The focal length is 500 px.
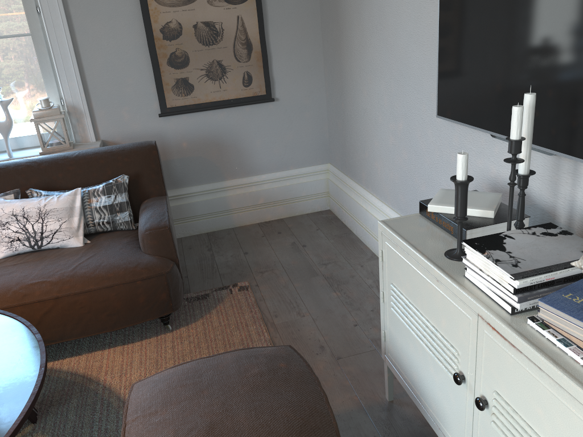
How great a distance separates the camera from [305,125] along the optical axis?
12.0 ft

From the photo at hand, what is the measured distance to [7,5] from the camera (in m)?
2.98

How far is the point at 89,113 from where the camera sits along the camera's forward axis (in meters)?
3.24

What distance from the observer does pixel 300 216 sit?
3.82 m

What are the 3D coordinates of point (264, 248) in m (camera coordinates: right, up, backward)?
(-0.18, -0.22, -3.35)

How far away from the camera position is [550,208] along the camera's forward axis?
164 cm

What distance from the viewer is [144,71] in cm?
325

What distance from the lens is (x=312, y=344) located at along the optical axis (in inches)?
92.4

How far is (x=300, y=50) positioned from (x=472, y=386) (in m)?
2.72

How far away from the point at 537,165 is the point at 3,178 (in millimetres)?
2556

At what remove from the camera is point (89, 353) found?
2.43 m

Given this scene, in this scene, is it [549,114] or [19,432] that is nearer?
[549,114]

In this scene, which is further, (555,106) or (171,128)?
(171,128)

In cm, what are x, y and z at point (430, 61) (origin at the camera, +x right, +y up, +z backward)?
(60, 67, -218)

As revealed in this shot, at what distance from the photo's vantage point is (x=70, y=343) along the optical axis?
8.29ft

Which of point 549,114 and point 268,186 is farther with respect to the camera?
point 268,186

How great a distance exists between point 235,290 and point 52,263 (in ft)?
3.13

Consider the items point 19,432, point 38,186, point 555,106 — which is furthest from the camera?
point 38,186

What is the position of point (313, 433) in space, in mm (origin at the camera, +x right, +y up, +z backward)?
(57, -570, -1317)

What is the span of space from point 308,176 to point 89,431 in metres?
2.34

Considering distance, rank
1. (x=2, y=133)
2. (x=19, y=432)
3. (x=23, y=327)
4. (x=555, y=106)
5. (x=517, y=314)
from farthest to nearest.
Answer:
(x=2, y=133), (x=19, y=432), (x=23, y=327), (x=555, y=106), (x=517, y=314)

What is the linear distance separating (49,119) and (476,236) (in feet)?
8.58

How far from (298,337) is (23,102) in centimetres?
228
